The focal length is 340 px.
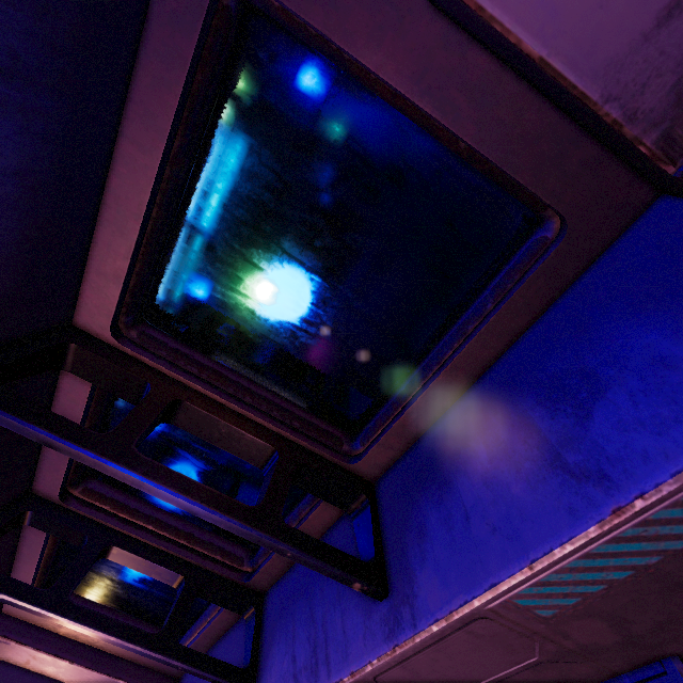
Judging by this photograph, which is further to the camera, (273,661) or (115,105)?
(273,661)

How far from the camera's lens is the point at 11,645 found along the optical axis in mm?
2410

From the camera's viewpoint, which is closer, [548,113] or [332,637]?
[548,113]

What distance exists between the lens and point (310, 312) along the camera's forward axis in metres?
1.38

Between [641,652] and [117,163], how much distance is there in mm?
2091

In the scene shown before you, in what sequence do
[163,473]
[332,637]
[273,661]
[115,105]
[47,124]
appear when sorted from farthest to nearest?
1. [273,661]
2. [332,637]
3. [163,473]
4. [115,105]
5. [47,124]

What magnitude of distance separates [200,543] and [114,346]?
4.44ft

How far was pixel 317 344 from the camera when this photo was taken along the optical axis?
4.73 feet

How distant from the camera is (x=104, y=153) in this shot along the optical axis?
100cm

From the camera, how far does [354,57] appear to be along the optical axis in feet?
2.84

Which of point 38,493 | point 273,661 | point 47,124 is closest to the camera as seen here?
point 47,124

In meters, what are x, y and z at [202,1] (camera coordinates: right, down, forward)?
(-0.34, -0.84, 0.85)

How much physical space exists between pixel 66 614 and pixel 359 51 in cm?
248

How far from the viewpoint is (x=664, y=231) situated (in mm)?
891

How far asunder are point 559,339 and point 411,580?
93cm

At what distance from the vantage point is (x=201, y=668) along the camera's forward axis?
167 cm

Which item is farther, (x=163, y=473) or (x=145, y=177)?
(x=163, y=473)

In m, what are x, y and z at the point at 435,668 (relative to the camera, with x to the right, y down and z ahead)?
(0.31, 1.08, 1.13)

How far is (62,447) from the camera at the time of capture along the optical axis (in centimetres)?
104

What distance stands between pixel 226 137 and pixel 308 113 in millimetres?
285

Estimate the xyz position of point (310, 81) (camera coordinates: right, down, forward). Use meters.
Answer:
(-0.10, -0.79, 1.04)

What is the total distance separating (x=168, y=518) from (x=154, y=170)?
6.24ft

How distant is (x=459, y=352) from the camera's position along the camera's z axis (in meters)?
1.20
